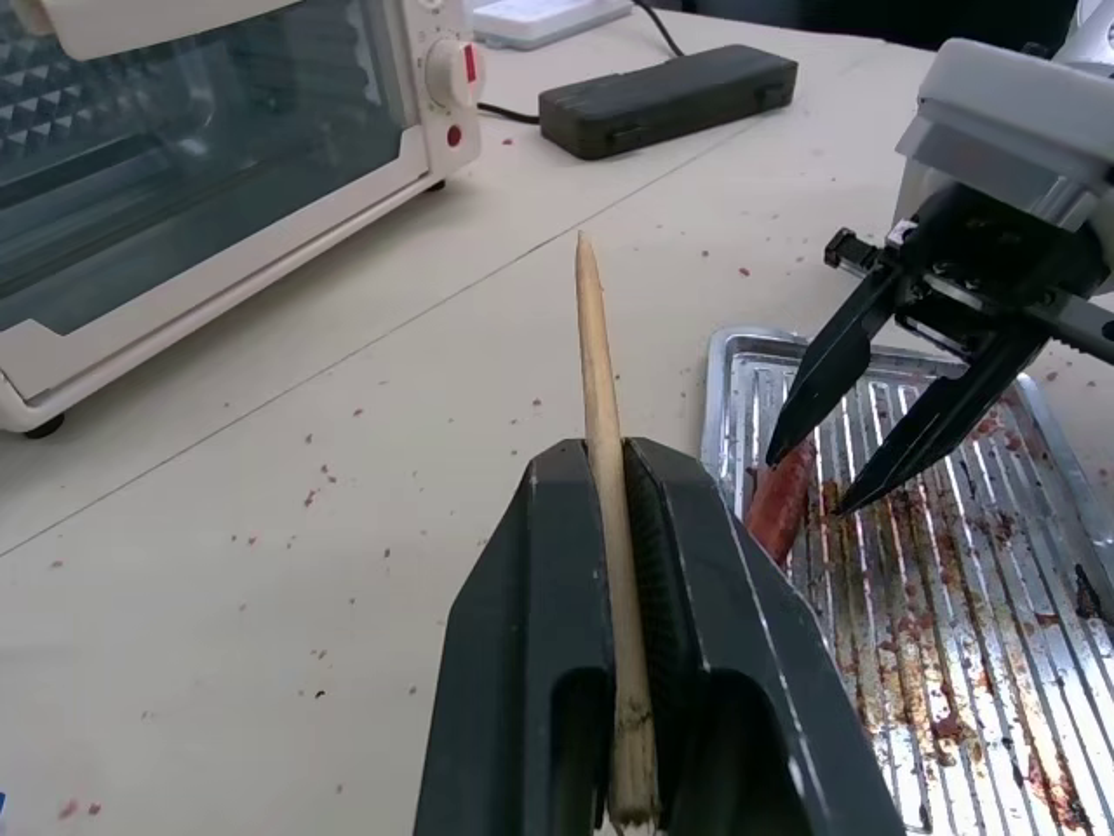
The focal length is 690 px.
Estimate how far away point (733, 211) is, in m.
0.426
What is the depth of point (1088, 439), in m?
0.266
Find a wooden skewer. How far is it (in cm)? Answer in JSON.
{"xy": [632, 805], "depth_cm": 6.3}
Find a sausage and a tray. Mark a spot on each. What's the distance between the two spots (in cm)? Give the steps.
Sausage: pixel (775, 514), depth ≈ 23.6 cm
Tray: pixel (958, 596), depth ≈ 21.9 cm
Gap across the image ≈ 6.0 cm
Depth gap = 23.6 - 21.9 = 1.7 cm
Straight-line distance = √(gap across the image² + depth gap²) = √(6.0² + 1.7²) = 6.2 cm
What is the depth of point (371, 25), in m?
0.349
